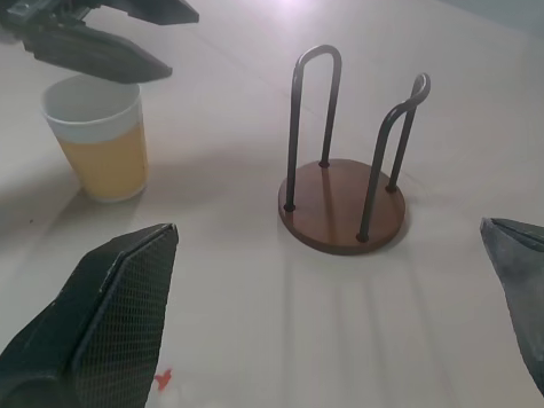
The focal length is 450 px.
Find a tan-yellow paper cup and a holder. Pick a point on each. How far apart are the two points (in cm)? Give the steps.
Tan-yellow paper cup: at (101, 164), depth ~ 34.8 cm
Holder: at (326, 221), depth ~ 35.9 cm
Offset in the image plane ~ 18.1 cm
Depth offset = 35.9 - 34.8 = 1.1 cm
Distance = sqrt(offset in the image plane**2 + depth offset**2) = sqrt(18.1**2 + 1.1**2) = 18.1 cm
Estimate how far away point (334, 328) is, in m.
0.301
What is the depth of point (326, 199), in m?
0.377
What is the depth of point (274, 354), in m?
0.285
